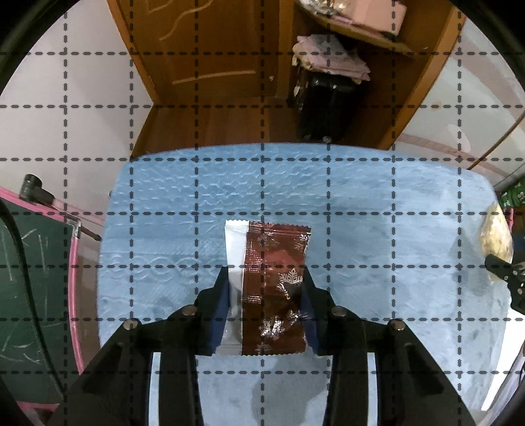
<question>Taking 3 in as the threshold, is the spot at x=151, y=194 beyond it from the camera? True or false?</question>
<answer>true</answer>
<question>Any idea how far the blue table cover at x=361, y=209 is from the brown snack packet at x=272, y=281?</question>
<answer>~4.5 in</answer>
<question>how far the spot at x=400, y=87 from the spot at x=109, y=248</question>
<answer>~32.4 in</answer>
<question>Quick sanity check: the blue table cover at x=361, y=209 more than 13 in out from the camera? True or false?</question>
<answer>false</answer>
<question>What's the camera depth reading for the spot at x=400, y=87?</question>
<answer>~17.0 in</answer>
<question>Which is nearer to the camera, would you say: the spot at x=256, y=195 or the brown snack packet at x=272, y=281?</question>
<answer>the brown snack packet at x=272, y=281</answer>
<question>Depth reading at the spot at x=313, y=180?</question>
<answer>~7.0 in</answer>
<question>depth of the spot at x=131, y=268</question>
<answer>~6.1 in</answer>
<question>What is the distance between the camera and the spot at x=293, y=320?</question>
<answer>~3.9 in</answer>
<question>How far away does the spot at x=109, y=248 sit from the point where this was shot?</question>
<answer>~6.3 in</answer>
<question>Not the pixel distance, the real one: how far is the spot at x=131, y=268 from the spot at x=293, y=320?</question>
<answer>~5.8 in</answer>
